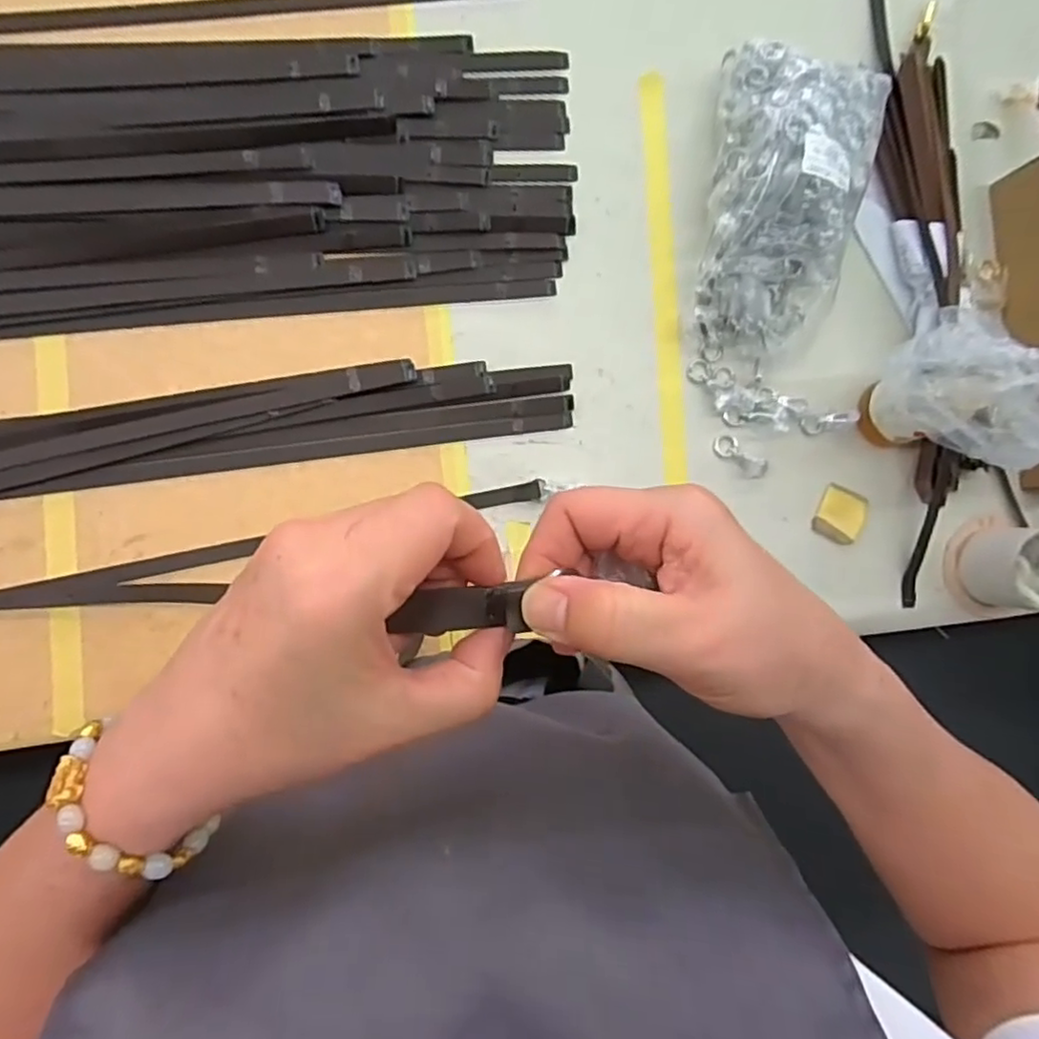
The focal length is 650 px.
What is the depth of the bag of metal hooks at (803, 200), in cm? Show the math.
Edges: (807, 55), (750, 361)
Actual span ≈ 28.6 cm
Apparent span = √((807 − 750)² + (361 − 55)²) = 311 px
Depth = focal length × actual span / apparent span = 650 × 28.6 / 311 = 59.8 cm
